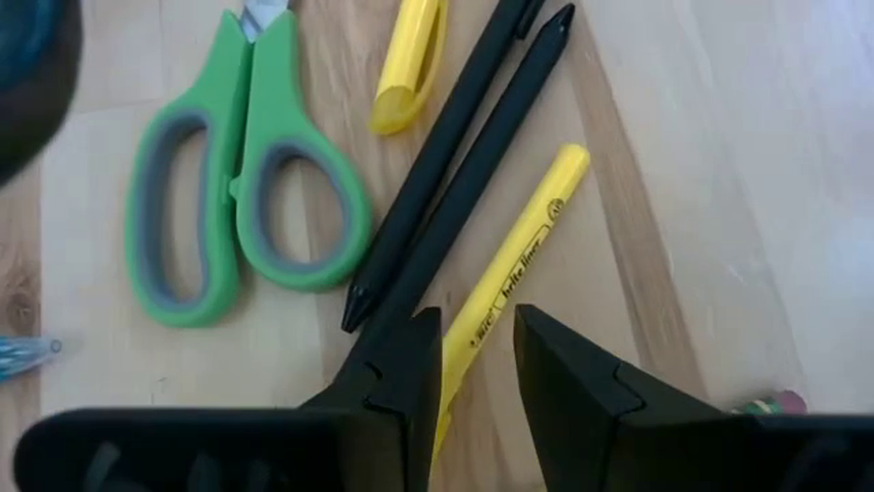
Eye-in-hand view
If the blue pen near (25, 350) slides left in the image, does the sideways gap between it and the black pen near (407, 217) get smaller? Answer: No
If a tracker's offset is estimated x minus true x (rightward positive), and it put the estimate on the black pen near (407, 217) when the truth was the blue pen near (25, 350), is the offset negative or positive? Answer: Positive
